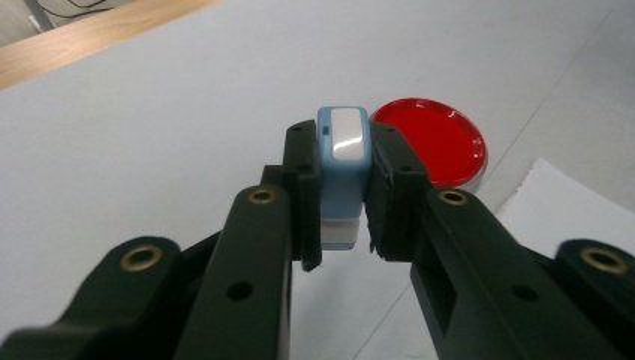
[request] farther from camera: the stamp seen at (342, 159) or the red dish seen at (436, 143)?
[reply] I think the red dish.
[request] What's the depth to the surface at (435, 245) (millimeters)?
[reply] 73 mm or so.
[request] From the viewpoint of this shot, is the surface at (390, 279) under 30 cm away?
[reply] Yes.
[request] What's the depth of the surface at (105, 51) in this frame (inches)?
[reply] About 10.1 in.
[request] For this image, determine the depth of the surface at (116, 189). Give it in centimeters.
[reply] 18.6 cm from the camera.
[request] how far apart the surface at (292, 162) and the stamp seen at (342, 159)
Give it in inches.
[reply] Estimated: 0.7 in.
